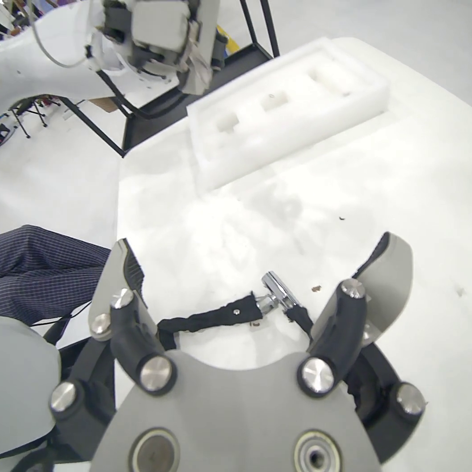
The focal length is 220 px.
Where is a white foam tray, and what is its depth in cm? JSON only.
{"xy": [289, 126], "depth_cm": 31.4}
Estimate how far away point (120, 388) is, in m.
0.271
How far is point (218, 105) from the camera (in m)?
0.418
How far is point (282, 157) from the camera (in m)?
0.343
